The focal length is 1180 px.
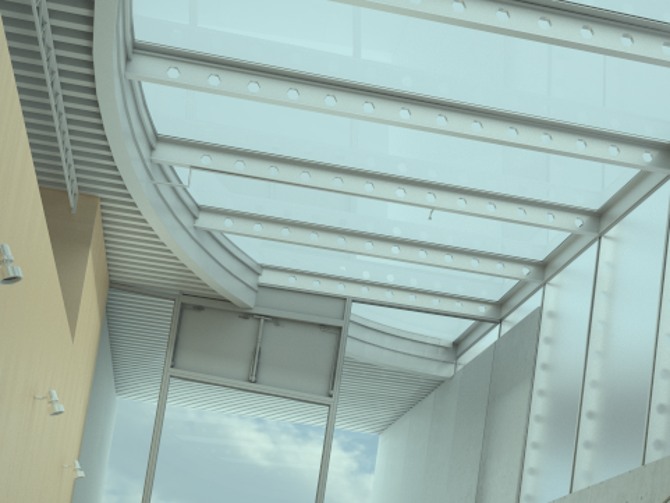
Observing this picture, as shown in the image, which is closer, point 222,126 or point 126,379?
point 222,126

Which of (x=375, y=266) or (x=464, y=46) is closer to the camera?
(x=464, y=46)

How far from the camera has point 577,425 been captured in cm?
1123

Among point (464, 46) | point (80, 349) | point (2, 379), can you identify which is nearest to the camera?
point (2, 379)

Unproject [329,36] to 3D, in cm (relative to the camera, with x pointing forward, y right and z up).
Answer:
(931, -1, 150)

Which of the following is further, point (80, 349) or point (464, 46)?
point (80, 349)

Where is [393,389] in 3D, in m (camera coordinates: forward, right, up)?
(14.59, 0.70, -1.67)

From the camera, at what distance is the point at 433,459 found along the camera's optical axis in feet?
47.2

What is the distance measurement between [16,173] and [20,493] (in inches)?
117

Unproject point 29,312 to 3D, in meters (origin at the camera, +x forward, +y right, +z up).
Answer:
(7.99, -1.95, -0.42)

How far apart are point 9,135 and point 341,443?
28.0 ft

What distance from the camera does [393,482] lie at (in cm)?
1421

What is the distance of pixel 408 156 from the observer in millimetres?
11184

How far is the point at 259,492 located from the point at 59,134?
561 centimetres

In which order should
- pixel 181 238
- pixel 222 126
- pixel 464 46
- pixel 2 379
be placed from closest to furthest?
pixel 2 379 < pixel 464 46 < pixel 222 126 < pixel 181 238

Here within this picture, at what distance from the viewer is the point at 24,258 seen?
7.44m

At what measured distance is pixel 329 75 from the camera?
389 inches

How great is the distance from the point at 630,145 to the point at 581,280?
220cm

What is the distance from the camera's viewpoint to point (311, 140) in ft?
36.4

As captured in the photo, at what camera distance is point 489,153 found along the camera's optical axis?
1092cm

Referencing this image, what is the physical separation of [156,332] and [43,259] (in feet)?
20.0

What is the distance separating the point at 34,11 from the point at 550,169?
4908mm

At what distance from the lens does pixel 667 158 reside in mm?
10323
